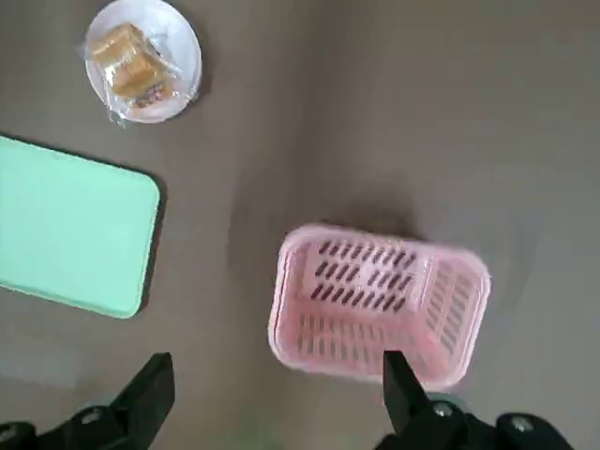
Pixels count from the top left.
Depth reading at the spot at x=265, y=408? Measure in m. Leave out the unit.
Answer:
0.680
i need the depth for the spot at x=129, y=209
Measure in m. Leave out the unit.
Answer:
0.623
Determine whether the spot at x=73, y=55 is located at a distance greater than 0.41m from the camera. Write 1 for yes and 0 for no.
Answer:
1
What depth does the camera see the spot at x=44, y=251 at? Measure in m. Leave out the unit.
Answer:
0.645
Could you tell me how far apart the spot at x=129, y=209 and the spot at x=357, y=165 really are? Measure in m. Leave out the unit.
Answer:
0.394
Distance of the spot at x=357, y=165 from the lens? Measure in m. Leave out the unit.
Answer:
0.589
